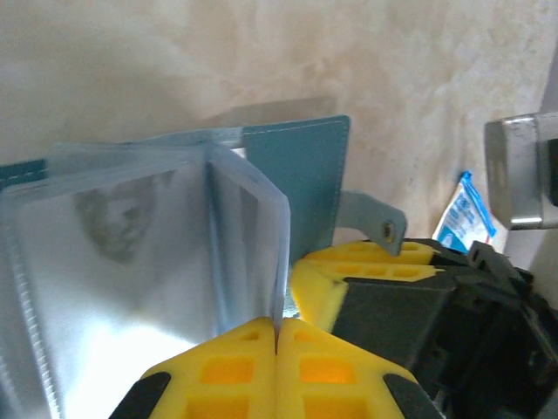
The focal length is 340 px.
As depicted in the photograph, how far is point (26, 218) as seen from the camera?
0.088 metres

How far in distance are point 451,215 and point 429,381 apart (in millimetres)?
206

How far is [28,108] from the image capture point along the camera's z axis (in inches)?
3.38

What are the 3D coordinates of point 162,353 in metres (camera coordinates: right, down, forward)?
(-0.040, 0.051, 0.124)

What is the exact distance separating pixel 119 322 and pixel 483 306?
0.125m

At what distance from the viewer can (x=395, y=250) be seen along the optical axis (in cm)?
15.6

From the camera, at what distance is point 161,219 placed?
0.112 m

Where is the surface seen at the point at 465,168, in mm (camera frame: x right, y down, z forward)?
(172, -40, 304)

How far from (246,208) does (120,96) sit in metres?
0.050

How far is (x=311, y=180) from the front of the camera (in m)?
0.154

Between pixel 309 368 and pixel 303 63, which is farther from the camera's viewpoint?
pixel 303 63

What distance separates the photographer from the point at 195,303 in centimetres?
13.4

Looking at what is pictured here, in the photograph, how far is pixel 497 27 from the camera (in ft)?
0.896

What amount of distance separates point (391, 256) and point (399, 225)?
0.016 metres

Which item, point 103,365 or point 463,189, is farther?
point 463,189

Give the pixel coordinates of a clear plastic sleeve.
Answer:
(254,236)

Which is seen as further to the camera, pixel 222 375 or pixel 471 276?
pixel 471 276

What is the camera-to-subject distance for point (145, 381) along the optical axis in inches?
2.39
